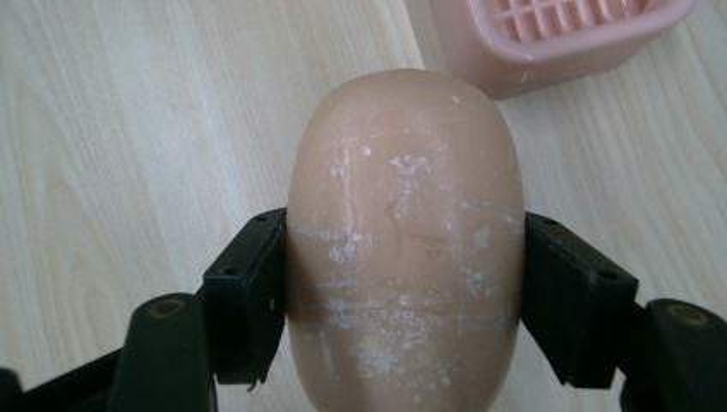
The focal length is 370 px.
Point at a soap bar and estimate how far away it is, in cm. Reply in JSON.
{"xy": [405, 244], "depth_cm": 7.1}
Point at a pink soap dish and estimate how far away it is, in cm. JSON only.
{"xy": [522, 45], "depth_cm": 13.0}
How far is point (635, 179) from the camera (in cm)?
16.1
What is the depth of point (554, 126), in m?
0.162
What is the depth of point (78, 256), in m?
0.158
